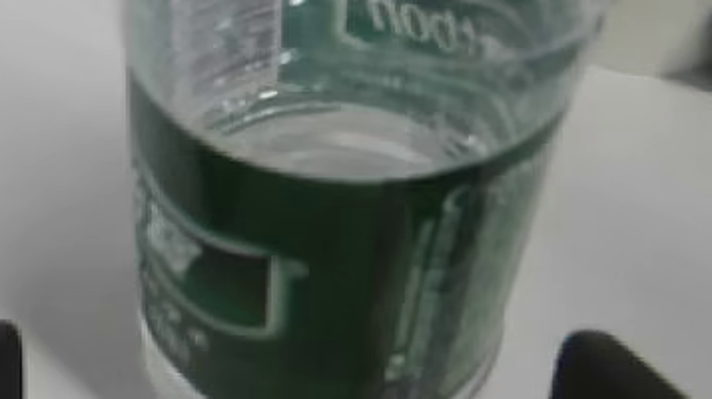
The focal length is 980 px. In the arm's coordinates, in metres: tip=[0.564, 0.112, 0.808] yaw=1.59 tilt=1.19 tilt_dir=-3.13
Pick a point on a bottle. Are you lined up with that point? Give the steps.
Bottle: at (348, 244)
Spot straight below the gripper: (295, 369)
Gap right in the picture ≈ 0.005 m
Gap up in the picture ≈ 0.004 m
Picture right, in the arm's axes = (cos(yaw), sin(yaw)) = (cos(1.59), sin(1.59)) = (-0.019, 1.000)
Picture up, in the arm's axes = (-sin(yaw), cos(yaw)) = (-1.000, -0.019)
Move = gap right × picture right + gap up × picture up = 0.005 × (-0.019, 1.000) + 0.004 × (-1.000, -0.019) = (-0.004, 0.005) m
Target = tip + move = (0.564, 0.112) + (-0.004, 0.005) = (0.560, 0.117) m
Length of the move = √((-0.004)² + 0.005²) = 0.006 m
Lined up (within 0.02 m)? 0.006 < 0.02, so yes
